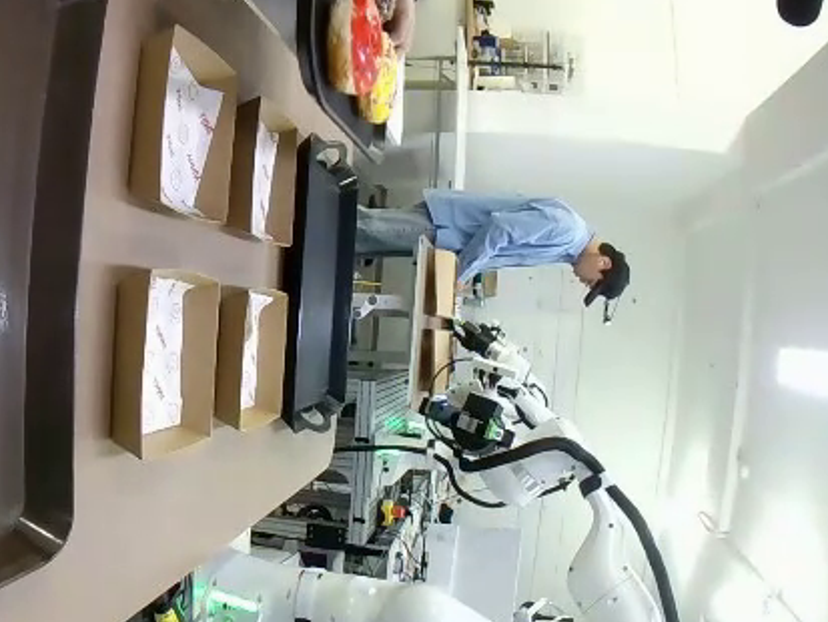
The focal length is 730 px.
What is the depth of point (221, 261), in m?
0.705
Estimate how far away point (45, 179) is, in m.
0.410
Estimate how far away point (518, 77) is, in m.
4.433
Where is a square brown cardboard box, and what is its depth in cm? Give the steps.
Position in the image: (201, 299)
Edges: (160, 455), (169, 268)
Span in pixels = √((169 - 160)² + (455 - 268)²) = 187 px
Physical span ≈ 15.7 cm
Depth = focal length · physical span / span in pixels = 730 · 15.7 / 187 = 61.3 cm
